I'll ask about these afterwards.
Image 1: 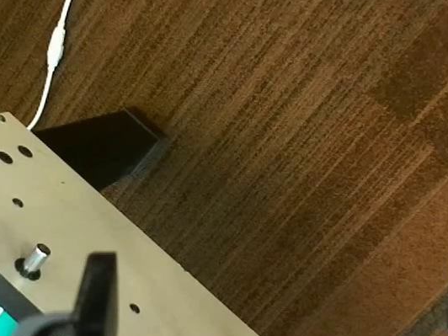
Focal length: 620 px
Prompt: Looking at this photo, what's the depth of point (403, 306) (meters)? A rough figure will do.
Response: In camera coordinates, point (403, 306) has a depth of 1.3 m.

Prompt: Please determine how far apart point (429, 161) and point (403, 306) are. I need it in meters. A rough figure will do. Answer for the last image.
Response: Point (403, 306) lies at a distance from point (429, 161) of about 0.3 m.

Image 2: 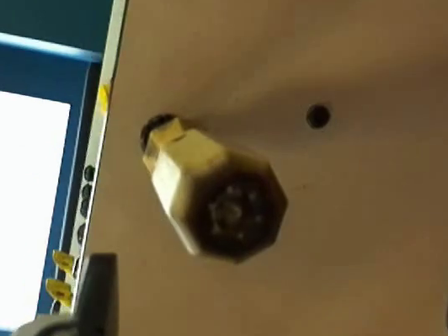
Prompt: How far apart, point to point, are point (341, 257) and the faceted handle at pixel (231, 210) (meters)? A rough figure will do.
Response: The Euclidean distance from point (341, 257) to the faceted handle at pixel (231, 210) measures 0.2 m.

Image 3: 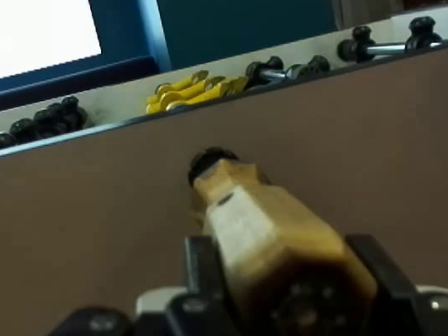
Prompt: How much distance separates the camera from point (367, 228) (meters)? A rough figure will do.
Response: The camera sees point (367, 228) at a depth of 0.3 m.

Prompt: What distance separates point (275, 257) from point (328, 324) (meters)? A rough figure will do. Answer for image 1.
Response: The actual distance between point (275, 257) and point (328, 324) is close to 0.2 m.

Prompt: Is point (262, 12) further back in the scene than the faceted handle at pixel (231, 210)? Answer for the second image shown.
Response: yes

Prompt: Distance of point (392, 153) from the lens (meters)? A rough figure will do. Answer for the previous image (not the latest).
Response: From where the picture was taken, point (392, 153) is about 0.4 m away.

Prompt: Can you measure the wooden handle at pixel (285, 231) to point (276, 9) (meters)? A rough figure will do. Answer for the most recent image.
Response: The estimated distance from point (276, 9) to the wooden handle at pixel (285, 231) is 1.8 m.

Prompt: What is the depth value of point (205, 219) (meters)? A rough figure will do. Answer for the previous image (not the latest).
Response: Judging by eye, point (205, 219) is 0.2 m from the camera.

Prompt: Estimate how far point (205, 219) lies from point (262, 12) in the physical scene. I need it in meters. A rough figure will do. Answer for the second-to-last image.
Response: The distance separating point (262, 12) and point (205, 219) is roughly 0.2 m.

